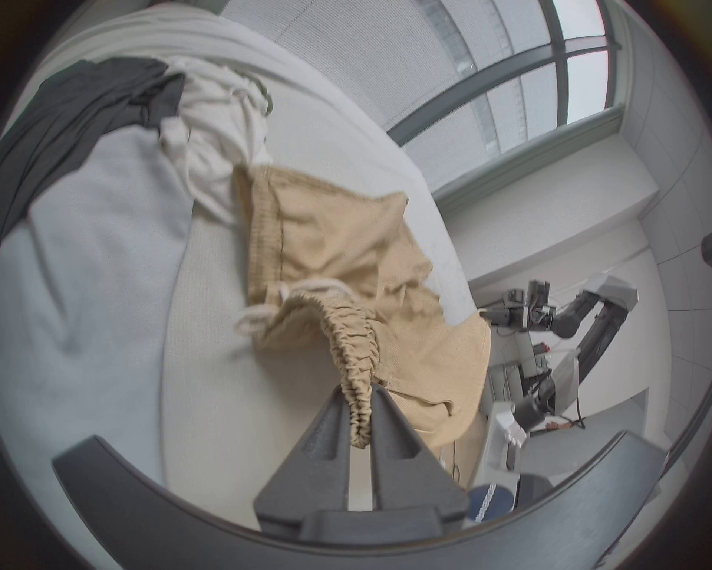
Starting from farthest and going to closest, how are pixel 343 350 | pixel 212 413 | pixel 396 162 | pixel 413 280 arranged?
pixel 396 162 > pixel 413 280 > pixel 212 413 > pixel 343 350

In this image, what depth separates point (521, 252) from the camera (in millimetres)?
1467

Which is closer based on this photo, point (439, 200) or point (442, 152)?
point (442, 152)

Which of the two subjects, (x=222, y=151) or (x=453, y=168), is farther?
(x=453, y=168)

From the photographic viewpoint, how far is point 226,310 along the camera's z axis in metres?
0.136

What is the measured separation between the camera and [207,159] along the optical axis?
12.4 centimetres

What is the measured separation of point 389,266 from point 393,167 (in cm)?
60.6

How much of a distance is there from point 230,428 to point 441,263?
73.0 cm

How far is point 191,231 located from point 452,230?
7.219ft

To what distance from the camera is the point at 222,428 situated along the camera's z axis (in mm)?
98

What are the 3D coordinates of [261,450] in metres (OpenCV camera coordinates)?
(-0.071, 0.126, 0.109)

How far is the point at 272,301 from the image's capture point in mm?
143

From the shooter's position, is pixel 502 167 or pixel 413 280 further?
pixel 502 167

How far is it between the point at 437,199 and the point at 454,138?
0.591 metres

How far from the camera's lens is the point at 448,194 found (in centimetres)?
160.1

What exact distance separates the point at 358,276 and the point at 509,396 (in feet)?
8.737

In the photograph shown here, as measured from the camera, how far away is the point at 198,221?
0.134 metres

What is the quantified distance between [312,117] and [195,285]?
1.469 feet

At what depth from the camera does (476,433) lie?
1627 millimetres

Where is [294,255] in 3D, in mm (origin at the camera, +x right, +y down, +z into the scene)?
(-55, -27, 168)

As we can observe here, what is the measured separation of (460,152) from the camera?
128.4 centimetres

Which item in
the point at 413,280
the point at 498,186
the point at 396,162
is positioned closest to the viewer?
the point at 413,280

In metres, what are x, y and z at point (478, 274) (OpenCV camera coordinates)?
(1.253, -0.111, 1.747)
